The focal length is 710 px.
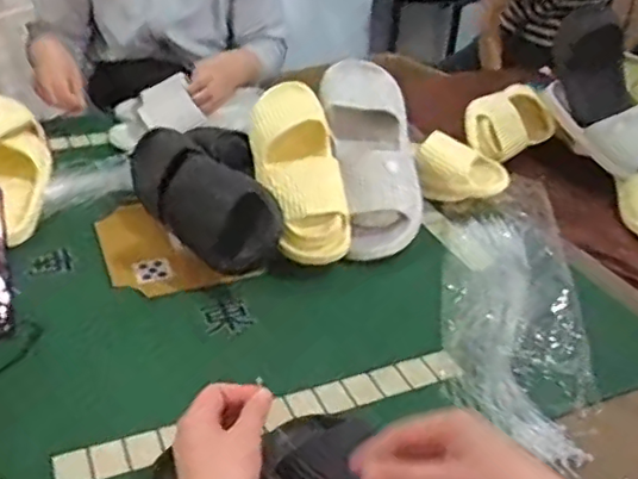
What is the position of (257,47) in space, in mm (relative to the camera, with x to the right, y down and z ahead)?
(-125, -391, 1448)

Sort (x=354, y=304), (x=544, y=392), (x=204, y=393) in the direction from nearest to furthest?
(x=204, y=393) < (x=544, y=392) < (x=354, y=304)

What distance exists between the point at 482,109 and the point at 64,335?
721mm

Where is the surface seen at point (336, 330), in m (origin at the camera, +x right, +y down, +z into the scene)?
(0.020, 0.107, 0.840)

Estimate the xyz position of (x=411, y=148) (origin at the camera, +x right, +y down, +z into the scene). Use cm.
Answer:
(13.5, -13.3, 104.0)

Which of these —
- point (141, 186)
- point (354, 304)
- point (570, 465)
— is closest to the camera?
point (570, 465)

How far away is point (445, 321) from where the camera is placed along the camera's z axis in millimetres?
806

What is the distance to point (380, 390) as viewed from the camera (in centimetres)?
71.7

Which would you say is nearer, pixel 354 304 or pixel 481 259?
pixel 354 304

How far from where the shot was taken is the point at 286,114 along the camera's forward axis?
910 mm

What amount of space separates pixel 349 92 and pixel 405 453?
628 millimetres

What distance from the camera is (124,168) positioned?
1053mm

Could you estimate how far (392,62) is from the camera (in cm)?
208.7

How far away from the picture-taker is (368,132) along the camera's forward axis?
100.7 cm

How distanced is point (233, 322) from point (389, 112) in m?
0.395

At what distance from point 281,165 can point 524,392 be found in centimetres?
39.9

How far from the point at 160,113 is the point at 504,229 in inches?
22.69

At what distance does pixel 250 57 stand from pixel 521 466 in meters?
1.118

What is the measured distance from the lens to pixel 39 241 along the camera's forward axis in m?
0.937

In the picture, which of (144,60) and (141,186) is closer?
(141,186)

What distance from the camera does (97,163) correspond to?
1.069m

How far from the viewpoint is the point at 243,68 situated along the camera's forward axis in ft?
4.515

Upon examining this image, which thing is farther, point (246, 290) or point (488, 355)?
point (246, 290)
